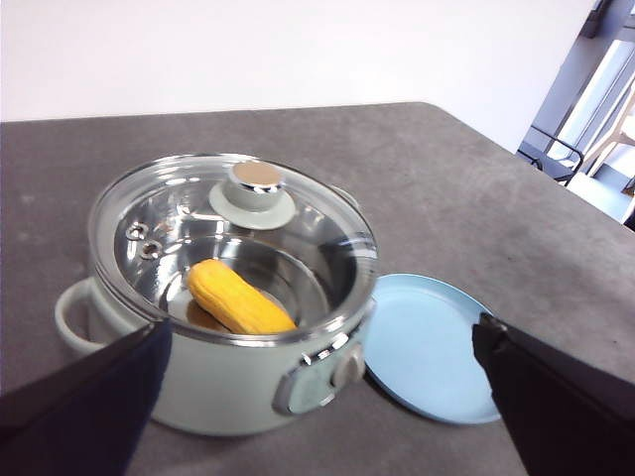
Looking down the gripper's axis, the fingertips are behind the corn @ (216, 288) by 24.7 centimetres.
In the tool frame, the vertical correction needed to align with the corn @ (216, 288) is 11.1 centimetres down.
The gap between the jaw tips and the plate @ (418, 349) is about 39.7 centimetres.
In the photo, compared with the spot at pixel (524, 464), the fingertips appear higher.
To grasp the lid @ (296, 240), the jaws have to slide left.
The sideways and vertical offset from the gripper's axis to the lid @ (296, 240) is 3.0 centimetres left and 9.9 centimetres down.
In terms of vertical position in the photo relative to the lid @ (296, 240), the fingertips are further down.
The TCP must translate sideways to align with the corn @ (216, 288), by 9.6 centimetres left.
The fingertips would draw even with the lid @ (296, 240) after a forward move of 33.5 centimetres.
